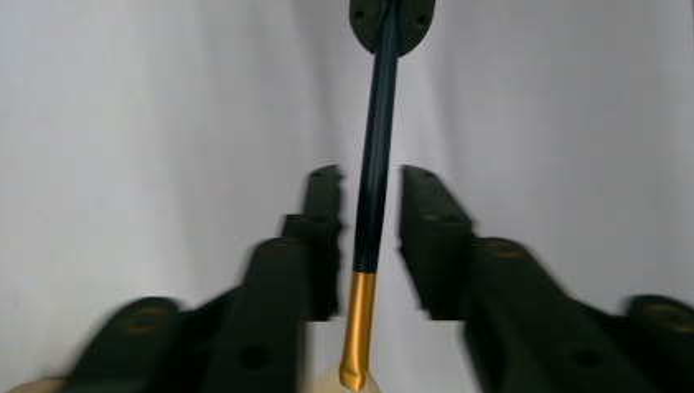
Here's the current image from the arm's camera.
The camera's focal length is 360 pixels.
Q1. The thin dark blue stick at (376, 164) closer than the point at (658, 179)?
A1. Yes.

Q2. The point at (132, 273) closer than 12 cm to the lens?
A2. No.

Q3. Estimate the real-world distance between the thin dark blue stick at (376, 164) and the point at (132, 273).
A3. Around 16.1 cm.

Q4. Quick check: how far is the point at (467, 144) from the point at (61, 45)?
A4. Around 20.4 cm.

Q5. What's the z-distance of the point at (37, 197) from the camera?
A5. Around 18.6 cm.

